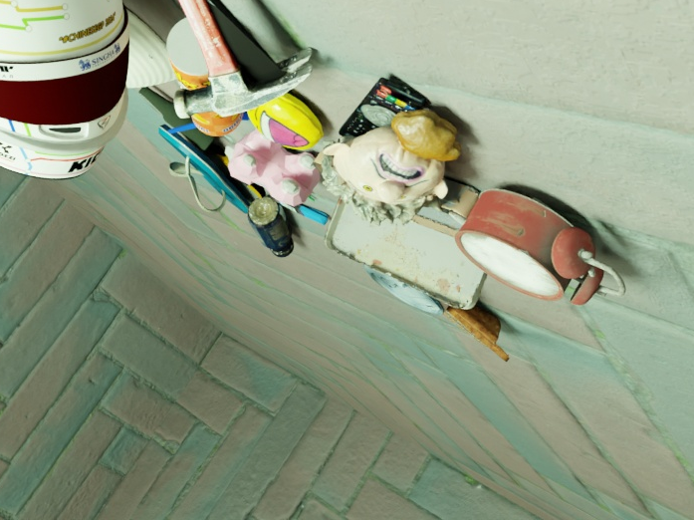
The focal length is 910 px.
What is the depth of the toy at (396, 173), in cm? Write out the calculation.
Edges: (337, 196), (456, 128)
Real span parallel to the image plane ≈ 12.7 cm
Span in the image = √((456 − 337)² + (196 − 128)²) = 137 px
Distance = focal length × real span ÷ span in the image = 910 × 12.7 ÷ 137 = 84.4 cm
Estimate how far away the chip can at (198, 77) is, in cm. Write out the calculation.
Edges: (172, 27), (231, 132)
Real span parallel to the image plane ≈ 13.1 cm
Span in the image = √((231 − 172)² + (132 − 27)²) = 120 px
Distance = focal length × real span ÷ span in the image = 910 × 13.1 ÷ 120 = 99.3 cm
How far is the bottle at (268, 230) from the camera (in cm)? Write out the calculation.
Edges: (256, 198), (290, 253)
Real span parallel to the image plane ≈ 10.3 cm
Span in the image = √((290 − 256)² + (253 − 198)²) = 65 px
Distance = focal length × real span ÷ span in the image = 910 × 10.3 ÷ 65 = 144.2 cm
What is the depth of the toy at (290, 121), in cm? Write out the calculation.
Edges: (266, 103), (312, 148)
Real span parallel to the image plane ≈ 7.0 cm
Span in the image = √((312 − 266)² + (148 − 103)²) = 64 px
Distance = focal length × real span ÷ span in the image = 910 × 7.0 ÷ 64 = 99.5 cm
